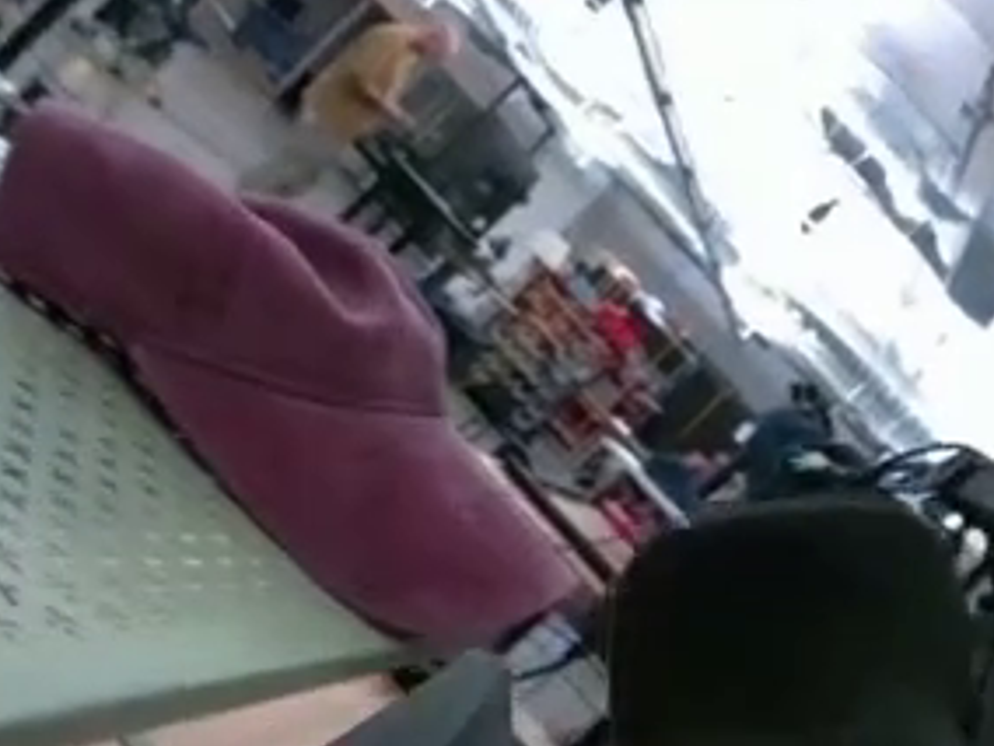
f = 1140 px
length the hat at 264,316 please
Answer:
8.1 inches
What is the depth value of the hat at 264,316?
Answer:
13.0 inches
